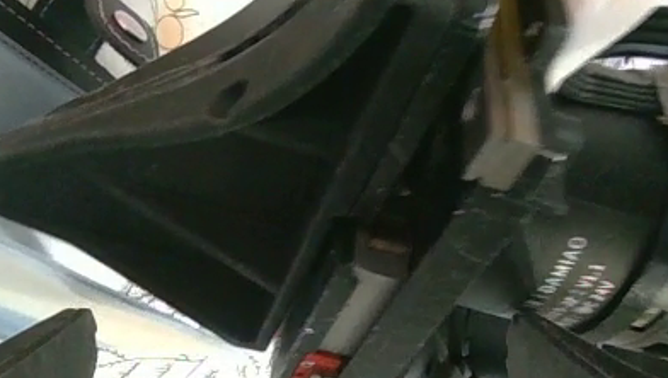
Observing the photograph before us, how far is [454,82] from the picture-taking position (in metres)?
0.114

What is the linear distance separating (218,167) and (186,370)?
124 millimetres

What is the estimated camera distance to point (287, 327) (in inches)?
6.25

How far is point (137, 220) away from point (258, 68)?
0.053m

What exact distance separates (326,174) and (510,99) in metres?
0.042

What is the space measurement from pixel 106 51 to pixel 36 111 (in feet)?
0.096

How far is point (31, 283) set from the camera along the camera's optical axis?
0.190 meters

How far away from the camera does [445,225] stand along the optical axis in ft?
0.385

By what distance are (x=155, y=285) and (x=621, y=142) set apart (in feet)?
0.341

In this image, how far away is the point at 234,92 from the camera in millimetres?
132

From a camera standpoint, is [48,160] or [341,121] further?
[48,160]

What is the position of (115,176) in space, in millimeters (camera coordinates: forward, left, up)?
(153, 46, 3)

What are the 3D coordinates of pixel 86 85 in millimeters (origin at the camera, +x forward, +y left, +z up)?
(207, 70, 29)

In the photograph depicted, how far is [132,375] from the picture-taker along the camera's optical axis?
22.8 cm

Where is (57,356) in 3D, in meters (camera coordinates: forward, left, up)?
(0.123, 0.048, -0.029)

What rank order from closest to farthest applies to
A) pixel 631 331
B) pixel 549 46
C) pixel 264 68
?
pixel 549 46 < pixel 264 68 < pixel 631 331

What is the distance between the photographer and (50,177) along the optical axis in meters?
0.158

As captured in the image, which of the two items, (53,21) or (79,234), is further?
(53,21)

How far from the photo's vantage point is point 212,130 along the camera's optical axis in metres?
0.130

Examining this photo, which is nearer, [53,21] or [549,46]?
[549,46]

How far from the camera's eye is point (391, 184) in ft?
0.420

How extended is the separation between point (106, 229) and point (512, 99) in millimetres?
102

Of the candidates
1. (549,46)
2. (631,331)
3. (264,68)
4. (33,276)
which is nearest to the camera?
(549,46)
